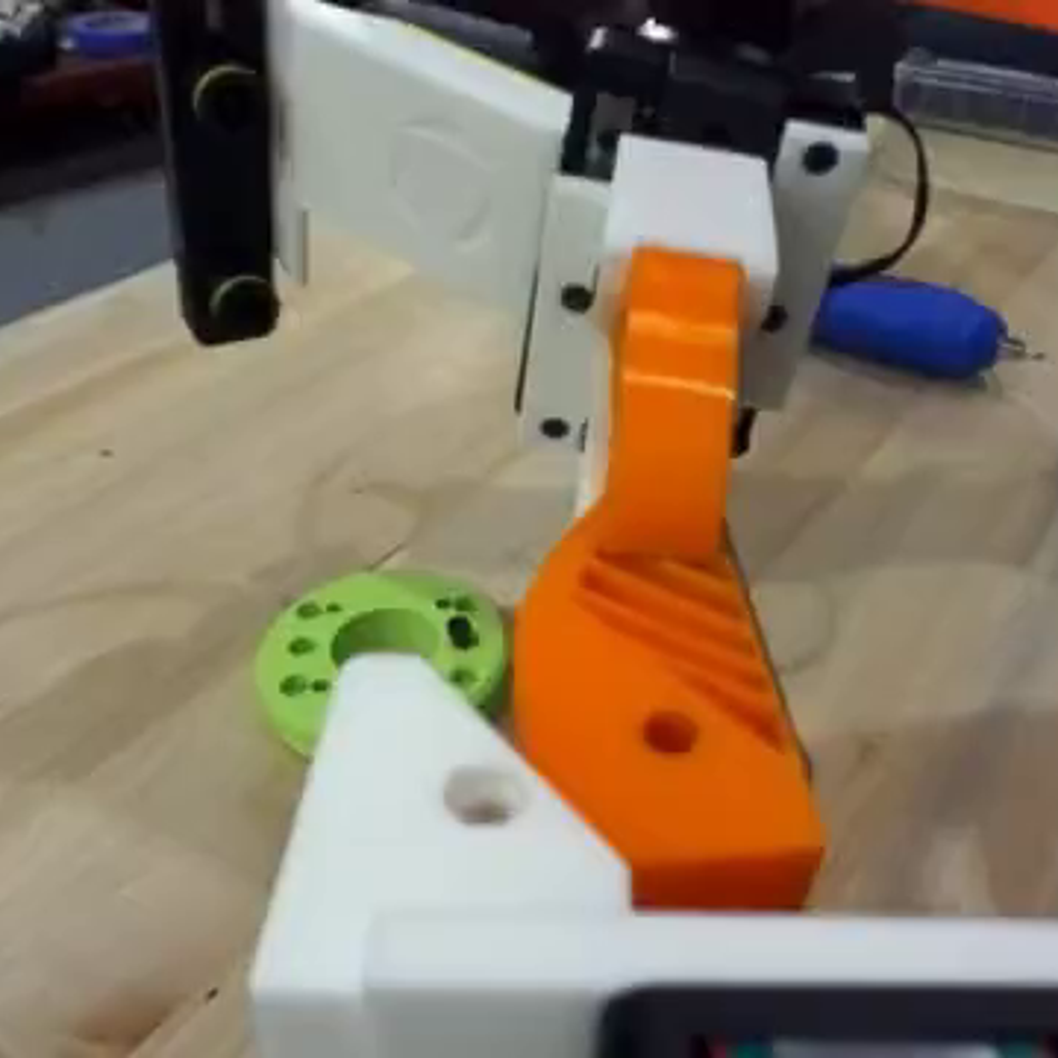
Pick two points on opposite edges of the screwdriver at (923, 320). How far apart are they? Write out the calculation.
Actual span: about 4.6 cm
Endpoints: (911, 372), (932, 286)
Span in pixels = sqrt((932 - 911)^2 + (372 - 286)^2) = 89 px
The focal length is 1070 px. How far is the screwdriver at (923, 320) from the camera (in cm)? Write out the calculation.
Distance from the camera = focal length * actual span / span in pixels = 1070 * 4.6 / 89 = 55.3 cm
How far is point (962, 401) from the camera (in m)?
0.575
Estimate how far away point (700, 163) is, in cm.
22.2
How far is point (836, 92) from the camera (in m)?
0.242
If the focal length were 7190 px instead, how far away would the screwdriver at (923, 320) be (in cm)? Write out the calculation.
Distance from the camera = focal length * actual span / span in pixels = 7190 * 4.6 / 89 = 371.6 cm
